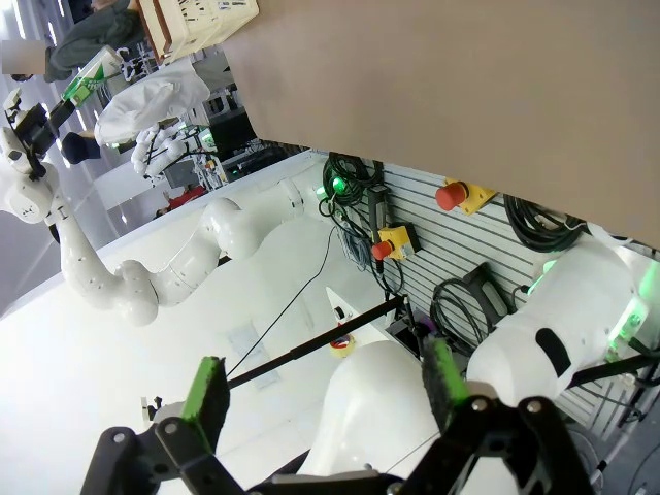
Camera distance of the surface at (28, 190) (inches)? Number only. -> 22.6
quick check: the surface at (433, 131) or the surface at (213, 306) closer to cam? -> surface at (433, 131)
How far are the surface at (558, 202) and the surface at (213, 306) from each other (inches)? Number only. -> 80.2
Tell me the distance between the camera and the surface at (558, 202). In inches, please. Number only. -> 12.4
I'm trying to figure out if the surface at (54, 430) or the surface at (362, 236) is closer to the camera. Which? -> surface at (362, 236)
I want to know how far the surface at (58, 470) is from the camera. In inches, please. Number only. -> 74.9
